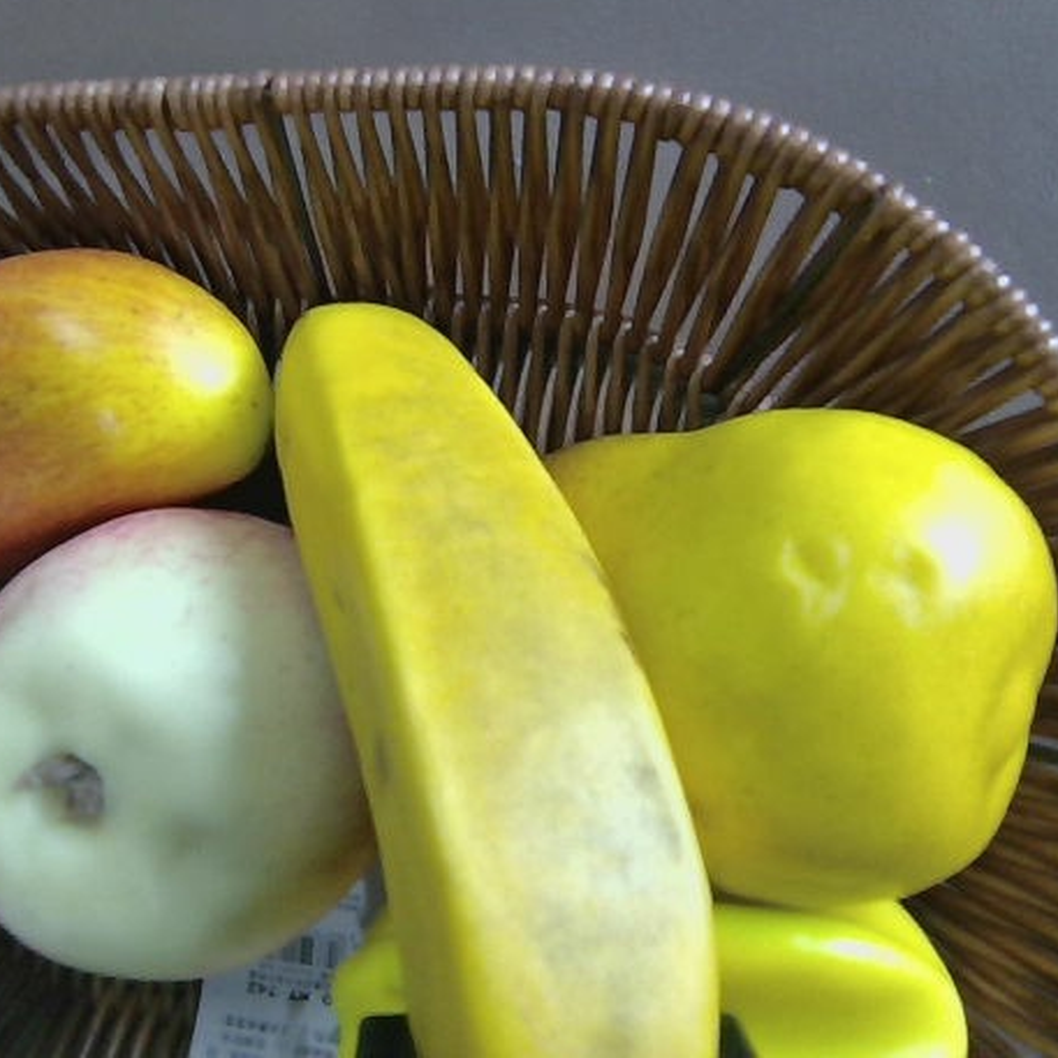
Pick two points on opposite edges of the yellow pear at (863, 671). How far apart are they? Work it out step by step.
True size ≈ 7.1 cm
Edges: (763, 415), (944, 878)
Size in the image = √((944 − 763)² + (878 − 415)²) = 497 px
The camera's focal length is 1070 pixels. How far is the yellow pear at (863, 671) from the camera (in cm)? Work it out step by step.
Distance from the camera = focal length × true size / size in the image = 1070 × 7.1 / 497 = 15.3 cm
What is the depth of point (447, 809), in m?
0.120
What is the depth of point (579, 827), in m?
0.120
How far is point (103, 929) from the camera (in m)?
0.165
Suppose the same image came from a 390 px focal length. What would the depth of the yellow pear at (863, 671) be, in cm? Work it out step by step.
Distance from the camera = focal length × true size / size in the image = 390 × 7.1 / 497 = 5.6 cm
